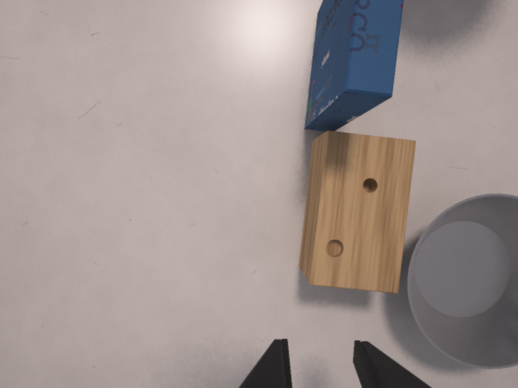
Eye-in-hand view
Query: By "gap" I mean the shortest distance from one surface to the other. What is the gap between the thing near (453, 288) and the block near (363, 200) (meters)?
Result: 0.006 metres.
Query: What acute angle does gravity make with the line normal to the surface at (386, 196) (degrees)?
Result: 0 deg.
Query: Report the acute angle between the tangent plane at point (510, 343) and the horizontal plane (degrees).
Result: 61 deg.
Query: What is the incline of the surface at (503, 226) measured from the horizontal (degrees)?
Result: 60 deg.
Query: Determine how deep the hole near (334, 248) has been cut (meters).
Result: 0.004 metres.
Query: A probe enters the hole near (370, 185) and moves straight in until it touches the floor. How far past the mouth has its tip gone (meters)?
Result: 0.009 metres.
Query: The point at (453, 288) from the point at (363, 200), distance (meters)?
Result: 0.089 metres.
